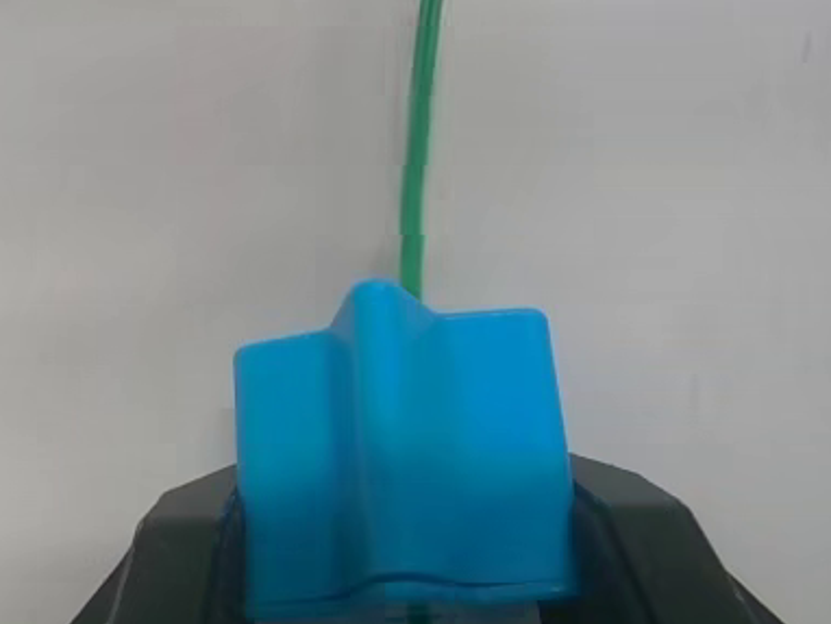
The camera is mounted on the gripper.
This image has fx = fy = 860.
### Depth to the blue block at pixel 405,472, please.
Approx. 76 millimetres.

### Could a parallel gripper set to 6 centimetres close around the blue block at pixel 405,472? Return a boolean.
True

